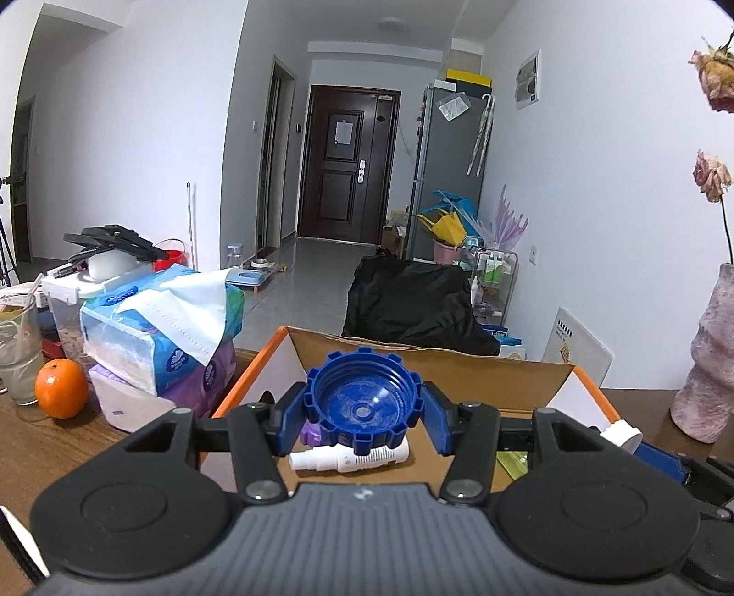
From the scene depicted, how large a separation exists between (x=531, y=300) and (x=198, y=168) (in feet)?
7.776

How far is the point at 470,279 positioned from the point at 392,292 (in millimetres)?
650

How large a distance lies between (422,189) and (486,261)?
121.2 cm

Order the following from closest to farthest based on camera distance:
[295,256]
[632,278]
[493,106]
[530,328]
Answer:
[632,278], [530,328], [493,106], [295,256]

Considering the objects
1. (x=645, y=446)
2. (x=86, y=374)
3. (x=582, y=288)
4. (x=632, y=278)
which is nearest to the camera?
(x=645, y=446)

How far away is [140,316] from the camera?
0.710ft

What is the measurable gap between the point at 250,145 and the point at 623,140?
2713 millimetres

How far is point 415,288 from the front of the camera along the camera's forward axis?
1368 mm

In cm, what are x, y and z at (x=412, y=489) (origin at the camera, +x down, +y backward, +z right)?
(3.6, -6.0, 0.9)

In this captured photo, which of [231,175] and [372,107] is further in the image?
[372,107]

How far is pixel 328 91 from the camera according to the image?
3.805m

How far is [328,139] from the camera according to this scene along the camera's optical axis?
4.054m

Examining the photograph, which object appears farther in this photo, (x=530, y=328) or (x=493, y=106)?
(x=493, y=106)

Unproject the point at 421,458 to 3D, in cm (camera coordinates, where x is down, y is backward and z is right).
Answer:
(13.7, -28.4, 5.0)

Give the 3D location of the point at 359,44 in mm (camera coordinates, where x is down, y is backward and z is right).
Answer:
(-3231, -3350, -72)

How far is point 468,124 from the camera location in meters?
2.404

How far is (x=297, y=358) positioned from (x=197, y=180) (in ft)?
7.955

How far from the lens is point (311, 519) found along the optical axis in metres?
0.051

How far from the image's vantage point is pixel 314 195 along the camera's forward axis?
433.0 cm

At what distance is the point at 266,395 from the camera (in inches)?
10.68

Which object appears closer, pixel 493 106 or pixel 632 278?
pixel 632 278

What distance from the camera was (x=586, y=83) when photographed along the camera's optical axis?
97.8 centimetres

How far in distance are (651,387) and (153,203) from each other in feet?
10.213
